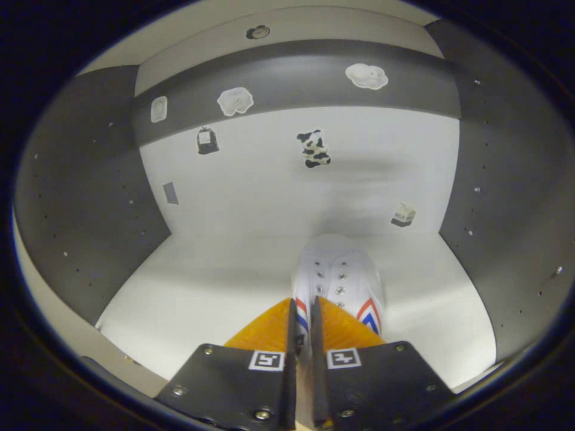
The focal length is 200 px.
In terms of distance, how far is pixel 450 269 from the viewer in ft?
0.560

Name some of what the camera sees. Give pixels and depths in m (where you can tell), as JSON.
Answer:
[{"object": "shoe cabinet", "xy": [66, 197]}, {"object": "white shoe", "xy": [339, 278], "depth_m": 0.160}]

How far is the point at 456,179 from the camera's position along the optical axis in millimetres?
181

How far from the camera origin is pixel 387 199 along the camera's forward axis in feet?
0.744

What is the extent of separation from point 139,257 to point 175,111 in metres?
0.275

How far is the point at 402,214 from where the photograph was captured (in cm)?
23.3

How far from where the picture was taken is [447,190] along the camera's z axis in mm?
198

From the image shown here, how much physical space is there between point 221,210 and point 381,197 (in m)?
0.233

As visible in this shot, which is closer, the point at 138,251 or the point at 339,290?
the point at 339,290

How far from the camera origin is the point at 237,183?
0.254 m

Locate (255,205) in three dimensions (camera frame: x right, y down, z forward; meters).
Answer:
(-0.045, -0.017, 0.268)

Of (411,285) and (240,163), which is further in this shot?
(240,163)

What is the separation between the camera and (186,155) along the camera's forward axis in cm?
24.3

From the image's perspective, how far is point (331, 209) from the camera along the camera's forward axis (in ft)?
0.820

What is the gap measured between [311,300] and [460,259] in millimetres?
212

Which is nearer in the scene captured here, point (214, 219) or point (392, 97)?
point (392, 97)

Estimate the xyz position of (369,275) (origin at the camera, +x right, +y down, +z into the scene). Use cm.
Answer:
(7.5, 6.4, 15.9)

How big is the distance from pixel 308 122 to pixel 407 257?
0.749ft
